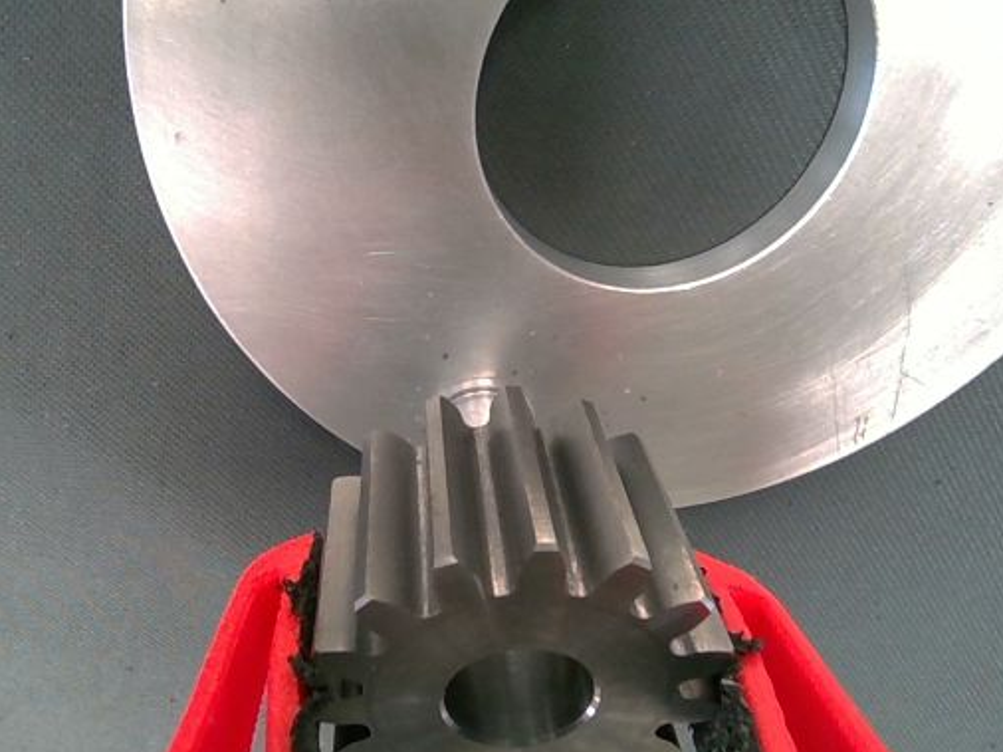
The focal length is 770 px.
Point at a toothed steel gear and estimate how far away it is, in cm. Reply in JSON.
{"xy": [518, 629], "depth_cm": 7.4}
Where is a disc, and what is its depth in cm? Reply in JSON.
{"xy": [306, 38], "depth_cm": 9.3}
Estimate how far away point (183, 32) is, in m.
0.092
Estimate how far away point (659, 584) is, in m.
0.074
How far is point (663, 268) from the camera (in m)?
0.114
